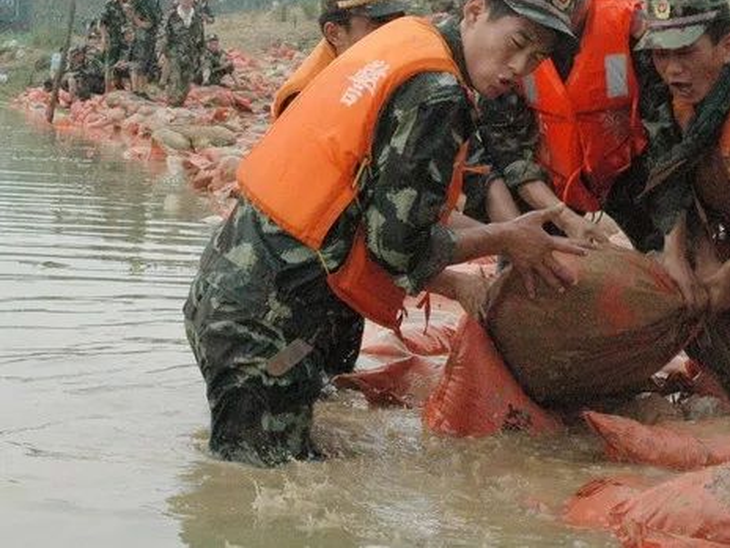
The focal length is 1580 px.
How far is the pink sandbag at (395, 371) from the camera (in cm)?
500.0
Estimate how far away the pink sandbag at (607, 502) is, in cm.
359.6
